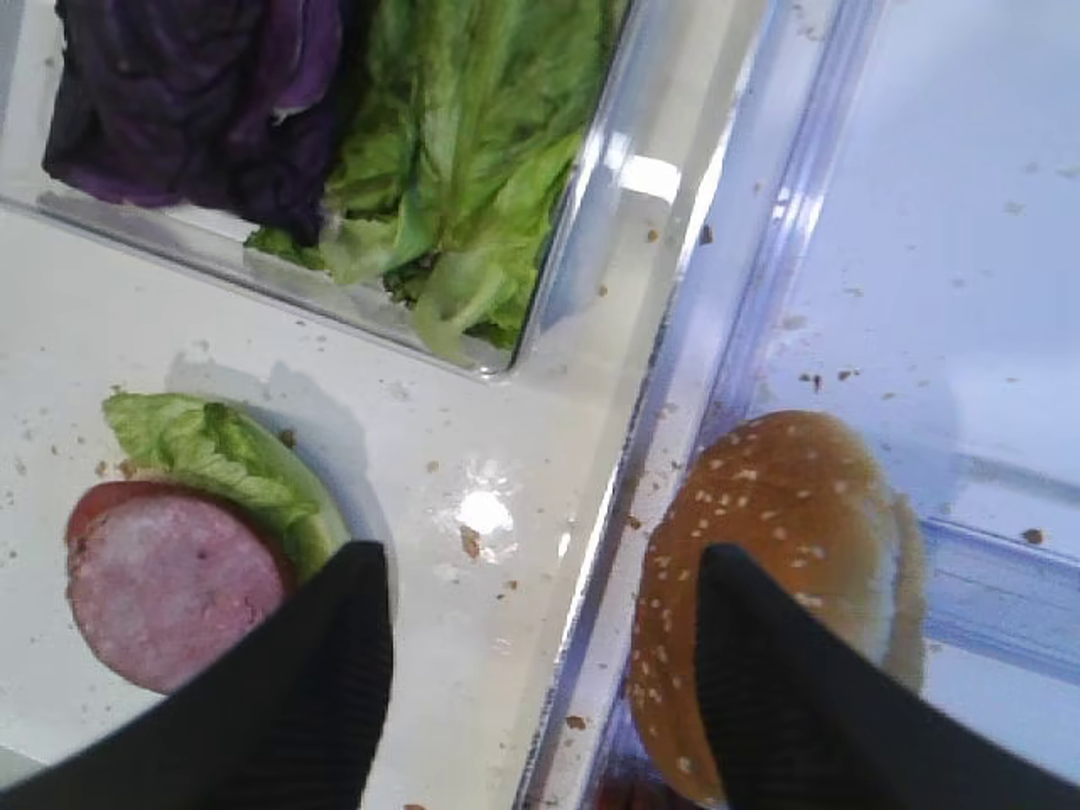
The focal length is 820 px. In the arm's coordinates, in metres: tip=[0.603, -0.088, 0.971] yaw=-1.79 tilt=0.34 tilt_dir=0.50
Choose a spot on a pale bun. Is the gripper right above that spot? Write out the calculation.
Pale bun: at (788, 488)
Going straight down, the gripper lands at: (646, 425)
Error right in the picture: about 0.038 m
Error up in the picture: about 0.002 m
Picture right, in the arm's axes = (cos(yaw), sin(yaw)) = (cos(-1.79), sin(-1.79)) = (-0.217, -0.976)
Picture up, in the arm's axes = (-sin(yaw), cos(yaw)) = (0.976, -0.217)
Move = error right * picture right + error up * picture up = 0.038 * (-0.217, -0.976) + 0.002 * (0.976, -0.217) = (-0.006, -0.038) m
Target = tip + move = (0.603, -0.088) + (-0.006, -0.038) = (0.597, -0.126) m
Length of the move = sqrt((-0.006)^2 + (-0.038)^2) = 0.038 m
Lined up (within 0.02 m)? 0.038 >= 0.02, so no
